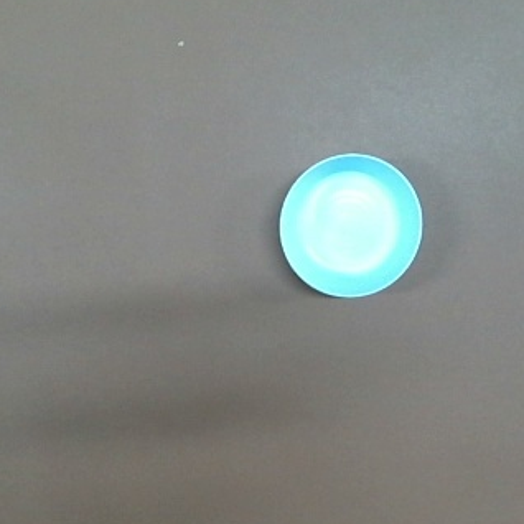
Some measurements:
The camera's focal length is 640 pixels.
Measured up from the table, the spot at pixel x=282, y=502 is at 0.000 m.
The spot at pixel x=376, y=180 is 0.017 m above the table.
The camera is 0.590 m above the table.
